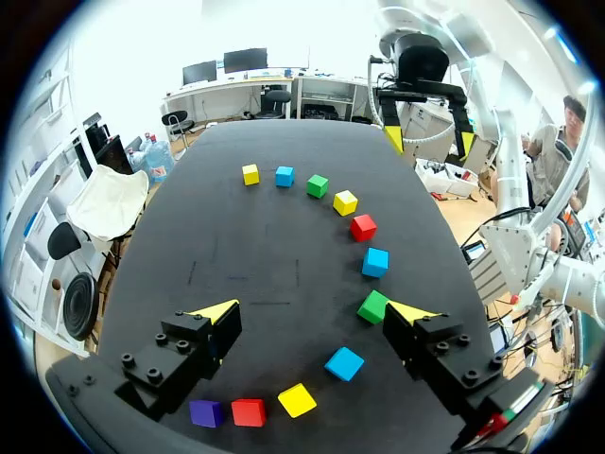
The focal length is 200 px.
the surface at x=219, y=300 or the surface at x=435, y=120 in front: The surface at x=219, y=300.
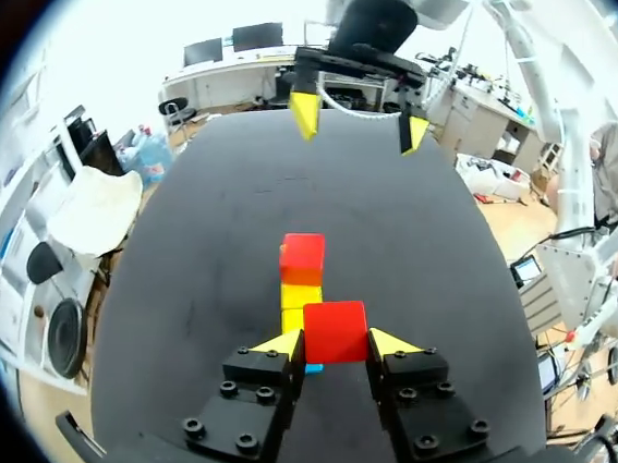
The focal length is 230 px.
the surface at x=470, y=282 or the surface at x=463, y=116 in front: The surface at x=470, y=282.
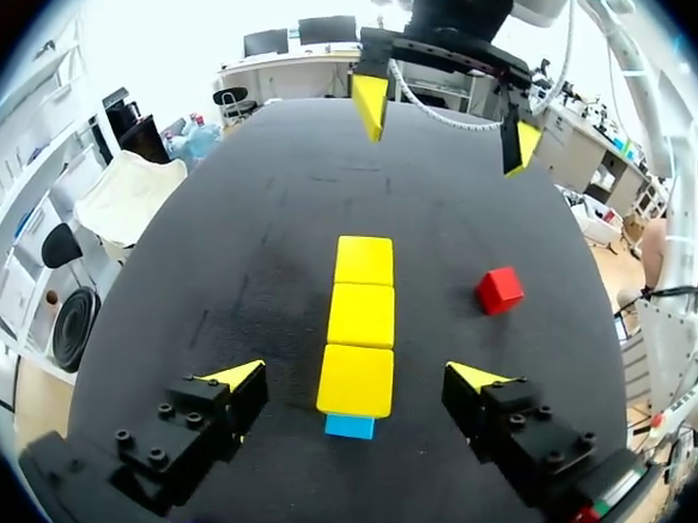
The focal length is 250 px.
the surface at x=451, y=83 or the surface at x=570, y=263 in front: The surface at x=570, y=263.
